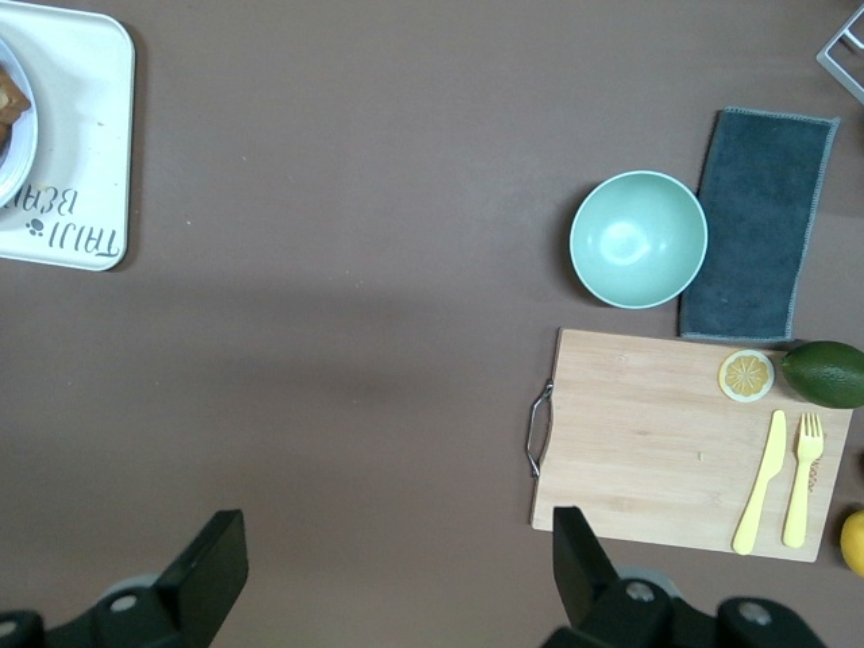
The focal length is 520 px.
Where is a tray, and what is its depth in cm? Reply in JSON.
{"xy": [652, 451], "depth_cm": 58.3}
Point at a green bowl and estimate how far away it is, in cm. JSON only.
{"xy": [640, 228], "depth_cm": 54.8}
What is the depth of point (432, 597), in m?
0.63
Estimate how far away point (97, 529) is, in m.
0.64
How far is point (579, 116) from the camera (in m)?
0.54
